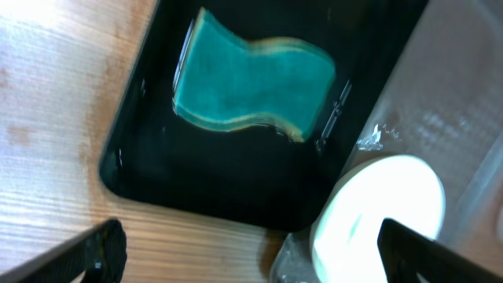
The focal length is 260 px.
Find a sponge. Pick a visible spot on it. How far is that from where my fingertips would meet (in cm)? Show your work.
Where the fingertips would meet: pixel (249, 232), depth ≈ 9.5 cm
Sponge: pixel (254, 82), depth ≈ 18.8 cm
Forward = object depth − fingertip depth = 18.8 − 9.5 = 9.3 cm
Right of the fingertips ≈ 0.3 cm
Down from the fingertips ≈ -7.7 cm
Distance = √(forward² + right² + down²) = √(9.3² + 0.3² + (-7.7)²) = 12.1 cm
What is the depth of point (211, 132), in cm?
21.9
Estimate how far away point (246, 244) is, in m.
0.267
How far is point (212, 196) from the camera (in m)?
0.237
